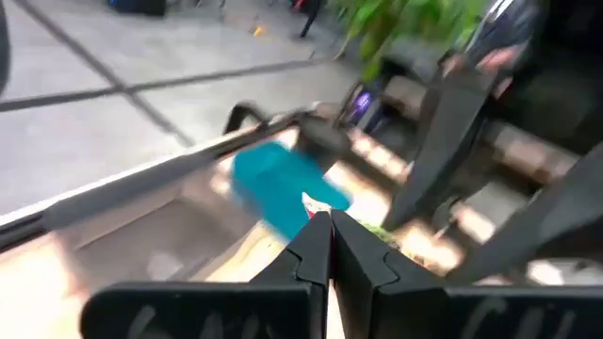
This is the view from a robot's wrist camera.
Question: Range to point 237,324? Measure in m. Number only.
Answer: 0.036

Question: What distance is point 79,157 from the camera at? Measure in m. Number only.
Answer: 1.430

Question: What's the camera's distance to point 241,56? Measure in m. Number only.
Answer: 3.123

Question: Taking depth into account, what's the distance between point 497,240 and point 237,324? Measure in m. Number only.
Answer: 0.111

